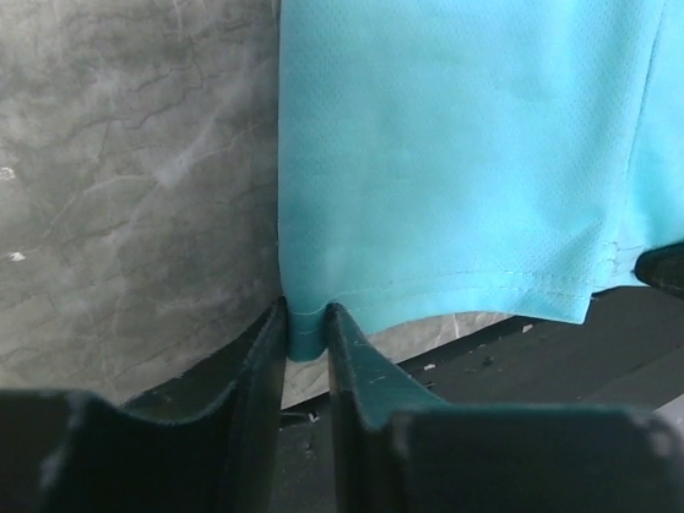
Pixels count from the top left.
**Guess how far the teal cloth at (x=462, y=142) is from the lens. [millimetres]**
152 millimetres.

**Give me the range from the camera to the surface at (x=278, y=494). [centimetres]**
18.1 centimetres.

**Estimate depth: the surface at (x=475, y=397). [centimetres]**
21.6 centimetres.

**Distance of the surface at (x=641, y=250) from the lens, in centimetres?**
21.6 centimetres.

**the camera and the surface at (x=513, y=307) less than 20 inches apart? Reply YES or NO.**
YES.

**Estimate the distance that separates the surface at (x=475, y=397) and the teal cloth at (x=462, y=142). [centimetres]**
12.0 centimetres.

